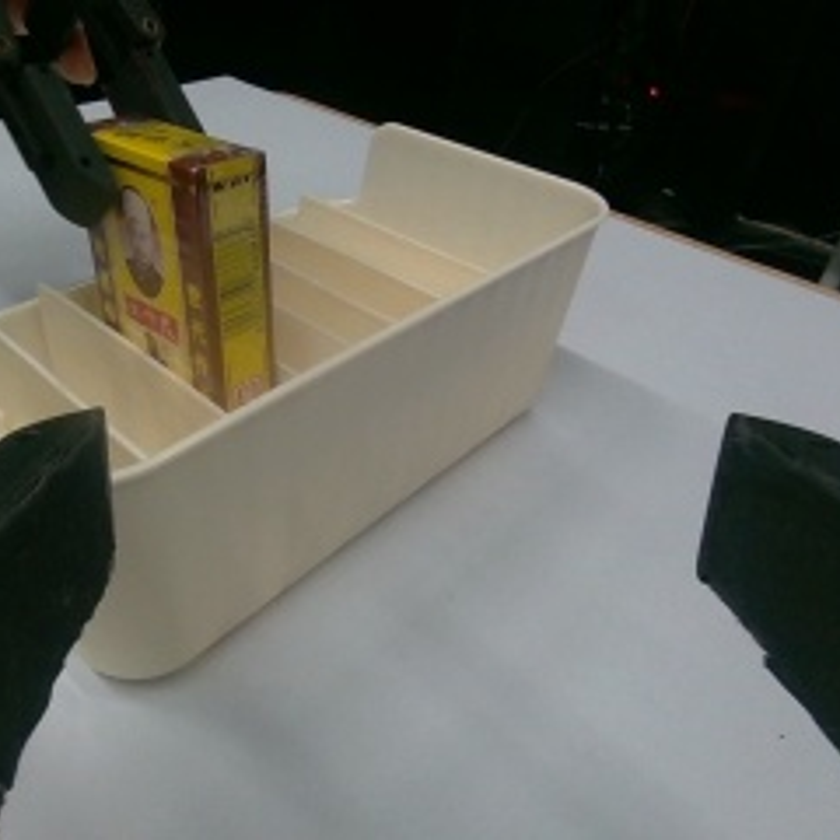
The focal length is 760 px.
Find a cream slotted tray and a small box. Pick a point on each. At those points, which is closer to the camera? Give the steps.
Cream slotted tray: at (428, 267), depth ≈ 30.5 cm
Small box: at (180, 243), depth ≈ 20.7 cm
Comparison: 20.7 < 30.5
Closer: small box
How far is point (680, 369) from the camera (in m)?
0.367
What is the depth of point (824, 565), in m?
0.074
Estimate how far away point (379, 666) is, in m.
0.230
